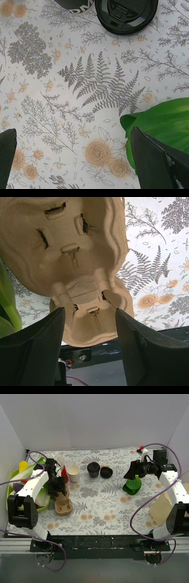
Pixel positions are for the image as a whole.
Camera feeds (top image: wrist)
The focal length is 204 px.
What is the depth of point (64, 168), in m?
0.363
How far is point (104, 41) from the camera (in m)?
0.348
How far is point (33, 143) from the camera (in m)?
0.393
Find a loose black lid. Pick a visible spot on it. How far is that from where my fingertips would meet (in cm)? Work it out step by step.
Where the fingertips would meet: at (73, 133), depth ≈ 14.9 cm
Loose black lid: at (127, 4), depth ≈ 31.1 cm
Ahead = object depth − fingertip depth = 31.1 − 14.9 = 16.2 cm
Right of the fingertips ≈ 8.1 cm
Down from the fingertips ≈ -17.8 cm
Straight-line distance = √(ahead² + right² + down²) = √(16.2² + 8.1² + (-17.8)²) = 25.4 cm
